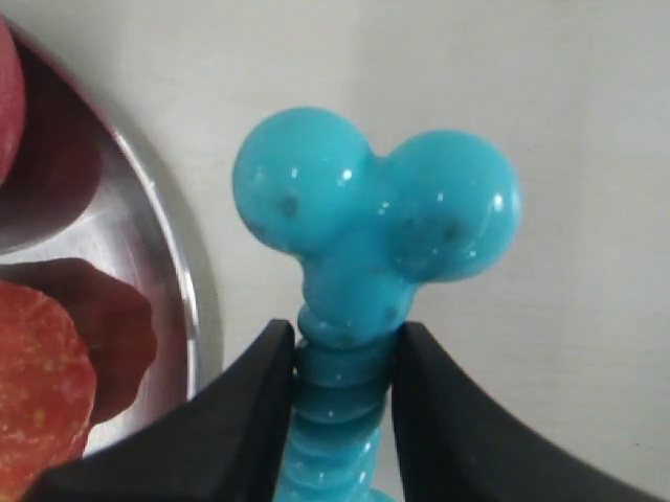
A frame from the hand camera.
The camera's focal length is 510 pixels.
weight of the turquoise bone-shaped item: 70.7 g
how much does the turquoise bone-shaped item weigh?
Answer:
70.7 g
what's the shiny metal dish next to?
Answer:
it's next to the turquoise bone-shaped thing, on its left.
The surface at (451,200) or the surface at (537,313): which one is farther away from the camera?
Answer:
The surface at (537,313) is the more distant one.
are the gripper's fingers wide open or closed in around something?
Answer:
closed in around something
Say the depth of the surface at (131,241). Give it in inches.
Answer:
6.9 inches, roughly.
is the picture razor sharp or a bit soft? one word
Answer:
soft
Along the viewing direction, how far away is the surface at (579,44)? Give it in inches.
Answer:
I'd say 8.0 inches.
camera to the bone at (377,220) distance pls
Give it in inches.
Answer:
Estimated at 3.7 inches.
